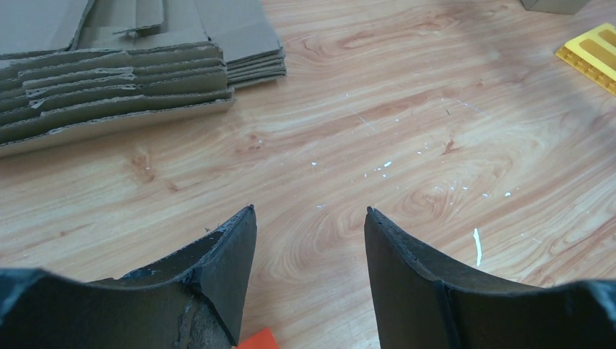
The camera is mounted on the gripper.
Am I right that the surface at <600, 68> is closer to the camera than the surface at <283, 103>, or not? (Y/N) N
What's the z-distance of the surface at <192, 301> from the camera? No need to be exact. Reply in plain English. The surface at <192, 301> is at a depth of 7 cm.
For the log: distance between the surface at <367, 25> and the surface at <600, 68>? No need to be exact. Reply in plain English. The surface at <600, 68> lies at a distance from the surface at <367, 25> of about 31 cm.
What's the length of the vector from the surface at <192, 301> to the surface at <283, 103>? No need to be exact. Reply in plain English. A string stretched from the surface at <192, 301> to the surface at <283, 103> would measure 25 cm.
Depth to the surface at <259, 86>, please. No need to be exact. Reply in plain English. By my estimate, the surface at <259, 86> is 30 cm from the camera.
